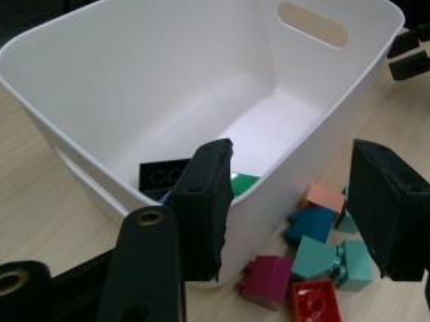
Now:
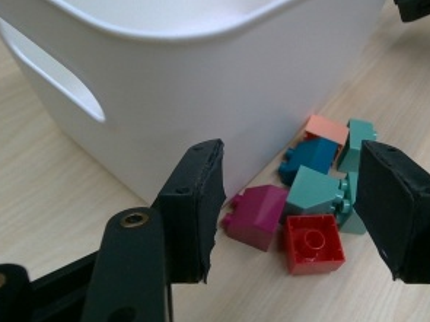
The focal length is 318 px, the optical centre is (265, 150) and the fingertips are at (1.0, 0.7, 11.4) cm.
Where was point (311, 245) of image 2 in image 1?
[313, 309]
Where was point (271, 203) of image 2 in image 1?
[279, 269]
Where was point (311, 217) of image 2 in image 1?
[312, 283]
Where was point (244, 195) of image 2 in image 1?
[255, 262]
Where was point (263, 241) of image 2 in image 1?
[273, 302]
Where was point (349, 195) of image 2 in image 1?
[345, 261]
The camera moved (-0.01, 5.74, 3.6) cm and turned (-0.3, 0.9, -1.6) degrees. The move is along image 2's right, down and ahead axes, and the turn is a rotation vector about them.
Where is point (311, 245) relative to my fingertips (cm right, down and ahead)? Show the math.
Match in image 1: (313, 309)
Lens distortion: small
With the camera's turn undone = (313, 309) rotated by (0.3, -0.9, 1.6) degrees = (303, 308)
Parallax in y = 308 − 245 = 63 px
Pixels from centre = 308 − 150 = 158 px
Depth = (focal length × move down − pixels from centre × move ahead) / parallax = (318 × 5.74 − 158 × 3.6) / 63 = (1825.32 − 568.8) / 63 = 1256.52 / 63 = 19.9 cm
Right of the camera = (x − centre x) × depth / focal length = (311 − 265) × 19.9 / 318 = 2.9 cm
Down from the camera = (y − centre y) × depth / focal length = (245 − 150) × 19.9 / 318 = 5.9 cm
Offset = (right, down, depth) − fingertips = (2.9, 5.9, 19.9) − (1.0, 0.7, 11.4) = (1.9, 5.2, 8.5) cm
Would closing now pinch that exact spot? no
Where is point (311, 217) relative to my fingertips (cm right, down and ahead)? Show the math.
Match in image 1: (312, 283)
Lens distortion: small
With the camera's turn undone = (312, 283) rotated by (0.3, -0.9, 1.6) degrees = (303, 282)
Parallax in y = 282 − 217 = 65 px
Pixels from centre = 282 − 150 = 132 px
Depth = (focal length × move down − pixels from centre × move ahead) / parallax = (318 × 5.74 − 132 × 3.6) / 65 = (1825.32 − 475.2) / 65 = 1350.12 / 65 = 20.8 cm
Right of the camera = (x − centre x) × depth / focal length = (311 − 265) × 20.8 / 318 = 3.0 cm
Down from the camera = (y − centre y) × depth / focal length = (217 − 150) × 20.8 / 318 = 4.4 cm
Offset = (right, down, depth) − fingertips = (3.0, 4.4, 20.8) − (1.0, 0.7, 11.4) = (2.0, 3.7, 9.4) cm
Would closing now pinch that exact spot? no
